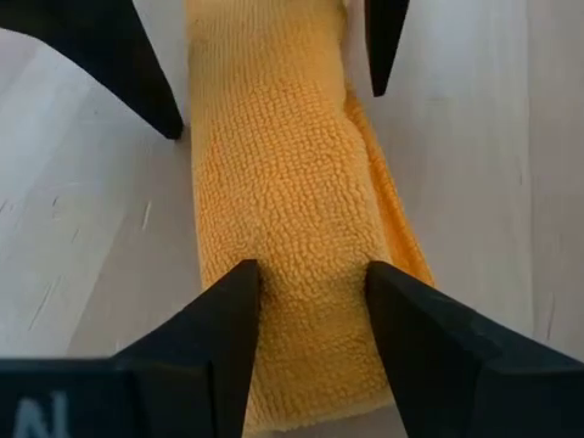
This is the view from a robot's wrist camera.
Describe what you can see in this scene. A folded yellow-orange cloth with a fluffy, towel-like texture lies on a pale surface that looks like wood. Black gripper fingers reach in from the top and bottom of the view, close to the cloth.
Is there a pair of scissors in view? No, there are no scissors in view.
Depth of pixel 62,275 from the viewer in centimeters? It's about 14.0 cm away.
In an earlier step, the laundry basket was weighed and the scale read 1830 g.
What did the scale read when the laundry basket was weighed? 1830 g
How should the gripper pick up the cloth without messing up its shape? Pinch the folded layers together gently and lift slowly so the folds don't come apart.
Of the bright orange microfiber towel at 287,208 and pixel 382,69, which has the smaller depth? It's the bright orange microfiber towel at 287,208.
